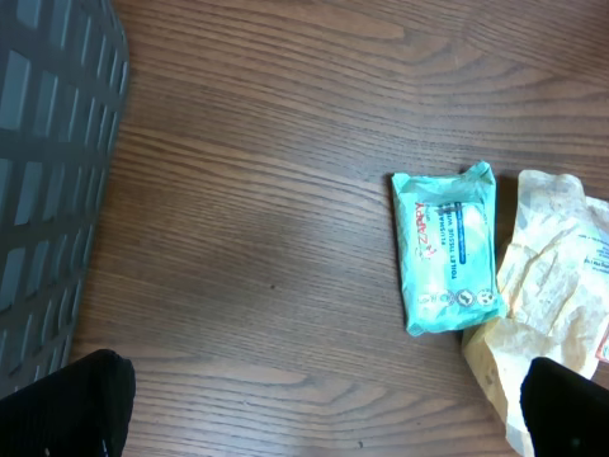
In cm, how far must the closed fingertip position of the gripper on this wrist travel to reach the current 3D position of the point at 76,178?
21.0

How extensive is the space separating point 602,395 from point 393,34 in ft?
0.991

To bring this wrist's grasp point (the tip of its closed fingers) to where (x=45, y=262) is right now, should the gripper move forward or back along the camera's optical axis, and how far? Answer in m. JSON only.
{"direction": "forward", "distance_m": 0.126}

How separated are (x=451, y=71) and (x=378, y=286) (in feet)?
0.588

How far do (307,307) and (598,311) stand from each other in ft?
0.714

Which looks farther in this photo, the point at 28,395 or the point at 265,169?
the point at 265,169

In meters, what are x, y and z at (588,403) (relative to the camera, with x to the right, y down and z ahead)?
(0.051, 0.031, 0.071)

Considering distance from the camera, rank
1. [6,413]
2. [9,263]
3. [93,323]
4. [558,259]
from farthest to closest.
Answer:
1. [93,323]
2. [558,259]
3. [9,263]
4. [6,413]

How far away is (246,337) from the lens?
0.327 metres

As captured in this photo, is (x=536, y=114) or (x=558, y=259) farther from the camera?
(x=536, y=114)

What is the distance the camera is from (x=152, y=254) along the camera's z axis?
317mm

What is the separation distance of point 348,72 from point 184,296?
212 mm

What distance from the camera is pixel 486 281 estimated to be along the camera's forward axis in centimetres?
30.4

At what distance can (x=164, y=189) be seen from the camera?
1.027 ft

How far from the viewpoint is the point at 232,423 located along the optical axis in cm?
33.2

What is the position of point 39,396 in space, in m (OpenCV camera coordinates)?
(-0.045, 0.029, 0.072)

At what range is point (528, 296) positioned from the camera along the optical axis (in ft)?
1.018

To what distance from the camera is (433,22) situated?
1.031ft

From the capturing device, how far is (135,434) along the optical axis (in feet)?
1.076

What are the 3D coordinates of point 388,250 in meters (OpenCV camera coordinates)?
(0.068, 0.018, 0.328)

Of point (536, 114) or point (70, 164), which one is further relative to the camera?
point (536, 114)

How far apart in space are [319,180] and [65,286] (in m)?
0.185

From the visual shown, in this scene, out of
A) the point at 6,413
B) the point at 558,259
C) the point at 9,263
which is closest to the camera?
the point at 6,413

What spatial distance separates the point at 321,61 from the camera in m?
0.312

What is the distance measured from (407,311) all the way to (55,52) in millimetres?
275

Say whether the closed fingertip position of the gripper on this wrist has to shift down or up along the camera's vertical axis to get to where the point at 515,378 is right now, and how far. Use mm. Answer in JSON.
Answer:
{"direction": "down", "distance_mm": 74}

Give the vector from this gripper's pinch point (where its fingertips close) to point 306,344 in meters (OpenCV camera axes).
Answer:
(-0.002, 0.059, 0.235)
